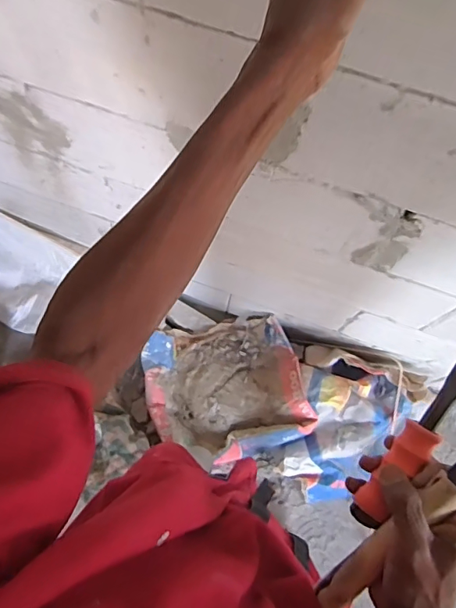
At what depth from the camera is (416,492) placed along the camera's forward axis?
0.391 m

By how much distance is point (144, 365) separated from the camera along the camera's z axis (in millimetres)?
1380

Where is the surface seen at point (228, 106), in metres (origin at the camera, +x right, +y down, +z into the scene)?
(-0.001, -0.123, 0.321)

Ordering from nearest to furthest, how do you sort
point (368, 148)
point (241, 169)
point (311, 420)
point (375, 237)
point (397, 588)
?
point (241, 169) < point (397, 588) < point (368, 148) < point (375, 237) < point (311, 420)

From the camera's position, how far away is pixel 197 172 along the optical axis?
32.7cm

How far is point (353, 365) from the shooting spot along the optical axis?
1.302m

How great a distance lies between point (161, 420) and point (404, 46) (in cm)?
108.8

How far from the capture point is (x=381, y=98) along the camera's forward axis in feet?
1.818

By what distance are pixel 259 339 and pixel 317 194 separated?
72.1 cm

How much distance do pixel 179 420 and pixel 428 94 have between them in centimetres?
107.0

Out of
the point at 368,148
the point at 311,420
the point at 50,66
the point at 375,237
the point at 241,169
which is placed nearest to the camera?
the point at 241,169

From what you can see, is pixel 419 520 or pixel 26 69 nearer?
pixel 419 520

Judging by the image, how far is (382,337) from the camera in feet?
4.313

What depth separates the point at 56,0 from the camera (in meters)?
0.584

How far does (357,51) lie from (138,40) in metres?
0.253

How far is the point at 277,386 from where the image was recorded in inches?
53.56

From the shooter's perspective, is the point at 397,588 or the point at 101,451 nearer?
the point at 397,588

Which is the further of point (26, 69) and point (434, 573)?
point (26, 69)

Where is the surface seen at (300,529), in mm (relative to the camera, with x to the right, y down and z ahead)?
(202, 647, 1373)

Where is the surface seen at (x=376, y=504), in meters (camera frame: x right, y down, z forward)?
(0.125, 0.171, 0.414)

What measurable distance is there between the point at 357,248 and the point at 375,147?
0.855 ft

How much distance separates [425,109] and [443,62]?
5.8 cm

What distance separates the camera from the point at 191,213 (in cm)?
33.1
